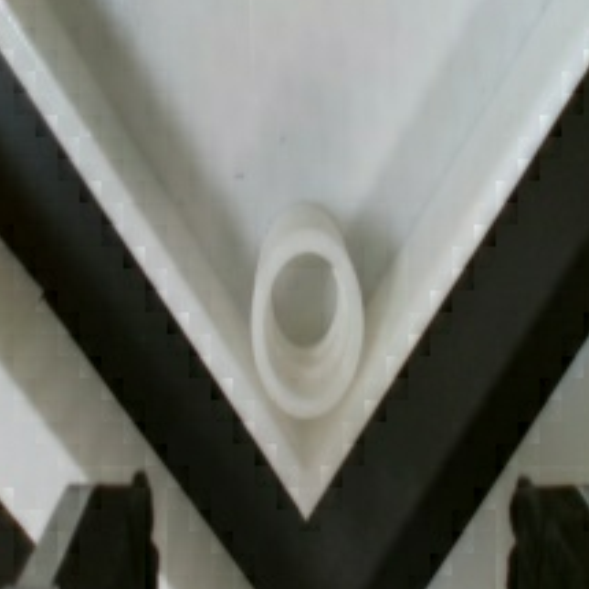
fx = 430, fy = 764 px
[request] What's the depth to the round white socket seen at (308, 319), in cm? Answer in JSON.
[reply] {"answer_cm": 14.8}
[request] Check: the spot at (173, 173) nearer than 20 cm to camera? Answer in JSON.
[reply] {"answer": true}
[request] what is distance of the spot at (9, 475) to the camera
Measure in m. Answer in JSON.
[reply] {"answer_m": 0.126}
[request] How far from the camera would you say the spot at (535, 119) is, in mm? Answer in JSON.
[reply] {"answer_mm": 117}
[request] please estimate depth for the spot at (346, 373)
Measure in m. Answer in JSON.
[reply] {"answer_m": 0.126}
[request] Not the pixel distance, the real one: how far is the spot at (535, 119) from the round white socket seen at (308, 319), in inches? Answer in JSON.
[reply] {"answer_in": 3.0}
